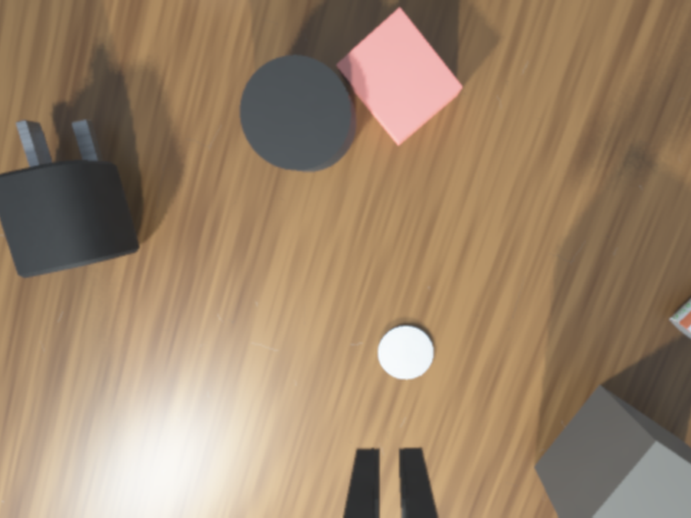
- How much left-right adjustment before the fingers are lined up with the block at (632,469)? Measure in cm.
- 9.2 cm right or so.
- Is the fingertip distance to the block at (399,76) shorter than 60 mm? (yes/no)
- no
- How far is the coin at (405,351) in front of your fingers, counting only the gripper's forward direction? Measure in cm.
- 8.8 cm in the pointing direction.
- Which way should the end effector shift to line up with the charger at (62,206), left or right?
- The charger at (62,206)? left.
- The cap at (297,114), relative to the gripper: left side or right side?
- I'm going with left.
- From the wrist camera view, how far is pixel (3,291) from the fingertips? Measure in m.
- roughly 0.208 m
